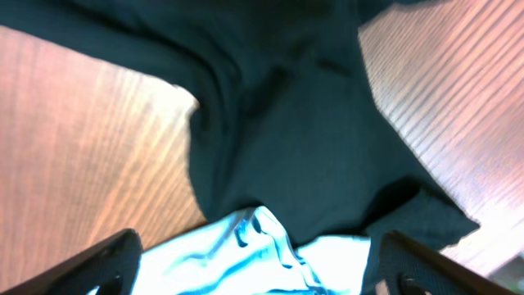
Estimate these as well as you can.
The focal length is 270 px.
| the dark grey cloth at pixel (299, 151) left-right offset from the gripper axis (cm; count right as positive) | 3.1 |
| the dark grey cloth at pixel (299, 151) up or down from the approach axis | down |
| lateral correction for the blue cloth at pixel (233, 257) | left |
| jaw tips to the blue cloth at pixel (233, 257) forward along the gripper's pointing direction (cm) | 12.7 |
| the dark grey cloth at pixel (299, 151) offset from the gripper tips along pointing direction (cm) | 12.3 |
